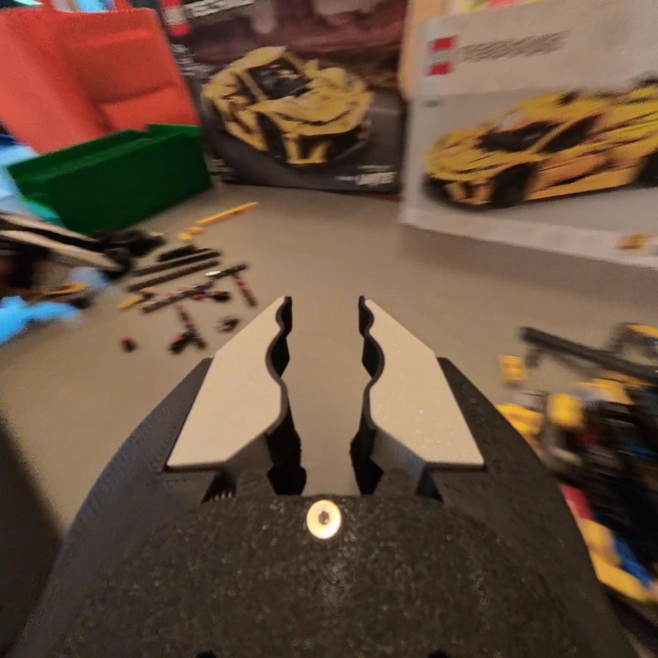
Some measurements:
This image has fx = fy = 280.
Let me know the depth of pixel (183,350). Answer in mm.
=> Approximately 269 mm.
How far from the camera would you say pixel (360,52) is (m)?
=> Roughly 0.350 m from the viewpoint.
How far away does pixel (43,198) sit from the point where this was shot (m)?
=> Roughly 0.515 m from the viewpoint.
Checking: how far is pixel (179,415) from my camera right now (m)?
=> Somewhere near 0.074 m.
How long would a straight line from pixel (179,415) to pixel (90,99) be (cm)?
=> About 78.8 cm apart.
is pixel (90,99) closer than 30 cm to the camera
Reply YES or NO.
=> NO
